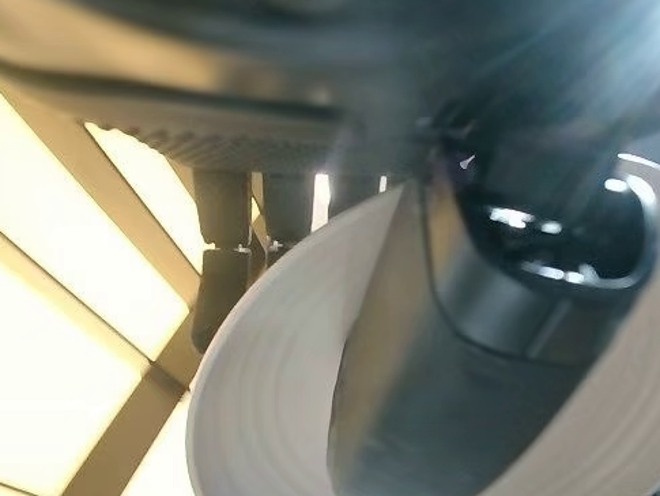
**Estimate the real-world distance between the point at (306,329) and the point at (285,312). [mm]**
7mm

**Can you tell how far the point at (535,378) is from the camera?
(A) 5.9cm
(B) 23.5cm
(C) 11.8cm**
(A)

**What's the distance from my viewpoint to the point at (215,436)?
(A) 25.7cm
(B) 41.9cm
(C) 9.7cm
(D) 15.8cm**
(C)

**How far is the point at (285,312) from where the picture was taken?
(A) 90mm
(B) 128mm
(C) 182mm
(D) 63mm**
(A)

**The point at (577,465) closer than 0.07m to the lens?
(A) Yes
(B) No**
(B)

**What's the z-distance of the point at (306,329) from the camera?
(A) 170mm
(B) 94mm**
(B)

